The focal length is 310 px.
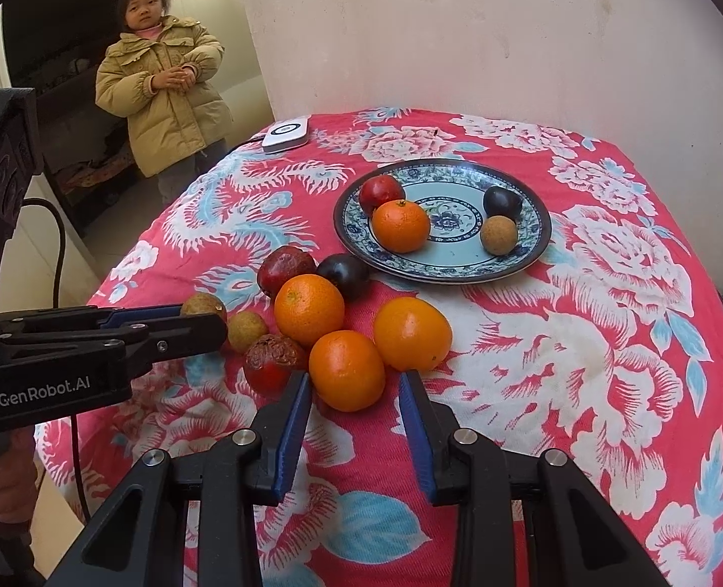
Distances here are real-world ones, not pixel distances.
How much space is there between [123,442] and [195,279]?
12.7 centimetres

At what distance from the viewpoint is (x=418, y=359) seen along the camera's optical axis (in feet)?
0.392

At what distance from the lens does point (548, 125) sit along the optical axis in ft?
1.088

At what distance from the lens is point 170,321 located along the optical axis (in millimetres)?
115

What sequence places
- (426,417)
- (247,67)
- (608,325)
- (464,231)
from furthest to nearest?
(247,67) > (464,231) > (608,325) > (426,417)

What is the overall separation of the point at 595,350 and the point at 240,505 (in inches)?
6.48

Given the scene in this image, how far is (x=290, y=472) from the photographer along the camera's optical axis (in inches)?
2.92

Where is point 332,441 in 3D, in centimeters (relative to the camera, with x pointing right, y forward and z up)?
(-1.2, 11.9, -6.2)

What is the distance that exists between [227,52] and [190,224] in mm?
1617

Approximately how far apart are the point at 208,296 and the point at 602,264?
245 mm

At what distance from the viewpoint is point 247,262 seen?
0.679 feet

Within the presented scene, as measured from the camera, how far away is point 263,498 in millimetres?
62

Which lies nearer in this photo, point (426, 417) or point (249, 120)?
point (426, 417)

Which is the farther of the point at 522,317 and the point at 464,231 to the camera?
the point at 464,231

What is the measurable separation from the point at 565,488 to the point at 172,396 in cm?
17.8

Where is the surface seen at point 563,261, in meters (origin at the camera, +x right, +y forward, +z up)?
(0.128, 0.165, 0.021)

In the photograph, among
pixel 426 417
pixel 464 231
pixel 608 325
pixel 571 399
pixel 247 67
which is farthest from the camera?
pixel 247 67

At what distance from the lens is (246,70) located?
1.338m

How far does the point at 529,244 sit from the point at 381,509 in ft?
0.538

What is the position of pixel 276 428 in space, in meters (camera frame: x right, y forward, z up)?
(-0.025, 0.081, -0.039)

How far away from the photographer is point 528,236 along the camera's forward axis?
0.576ft

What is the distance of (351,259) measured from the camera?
0.533 ft

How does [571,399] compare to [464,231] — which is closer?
[571,399]
